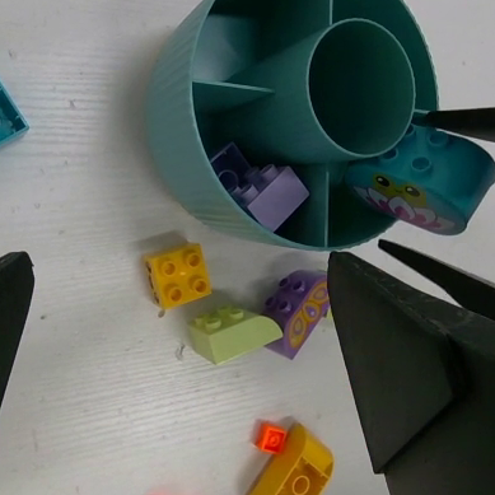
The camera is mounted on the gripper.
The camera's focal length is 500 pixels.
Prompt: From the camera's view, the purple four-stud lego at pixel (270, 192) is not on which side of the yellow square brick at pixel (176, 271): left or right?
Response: left

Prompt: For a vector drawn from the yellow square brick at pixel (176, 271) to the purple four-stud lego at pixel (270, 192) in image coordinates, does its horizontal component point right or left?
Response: right

